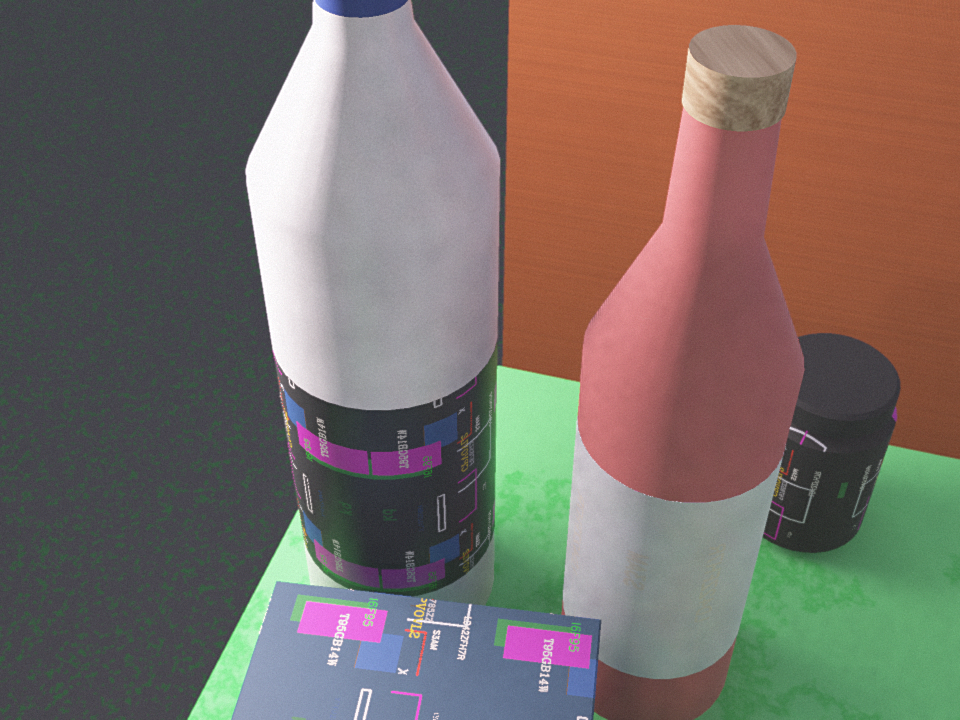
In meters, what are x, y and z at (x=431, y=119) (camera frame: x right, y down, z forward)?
(-0.016, -0.077, 0.385)

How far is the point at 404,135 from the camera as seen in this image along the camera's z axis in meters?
0.380

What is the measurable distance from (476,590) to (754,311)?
222mm

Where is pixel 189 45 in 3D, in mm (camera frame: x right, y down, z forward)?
(-641, -694, 2651)

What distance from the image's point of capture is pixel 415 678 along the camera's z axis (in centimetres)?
44.5

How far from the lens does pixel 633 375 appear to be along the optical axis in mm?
392

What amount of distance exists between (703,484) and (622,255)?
0.595 meters

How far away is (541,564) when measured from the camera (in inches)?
22.85

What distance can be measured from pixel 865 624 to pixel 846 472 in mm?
75

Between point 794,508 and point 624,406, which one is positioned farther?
point 794,508

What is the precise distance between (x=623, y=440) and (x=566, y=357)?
0.675m

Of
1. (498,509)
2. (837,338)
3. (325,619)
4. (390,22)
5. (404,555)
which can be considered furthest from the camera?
(498,509)

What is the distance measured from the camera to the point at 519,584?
0.572m

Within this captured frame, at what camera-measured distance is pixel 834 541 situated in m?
0.575

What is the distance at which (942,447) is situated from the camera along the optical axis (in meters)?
1.024

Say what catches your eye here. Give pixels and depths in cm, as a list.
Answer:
- jar [833,444]: 53.0 cm

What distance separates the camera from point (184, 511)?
1681 millimetres

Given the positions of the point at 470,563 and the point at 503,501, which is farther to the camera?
the point at 503,501
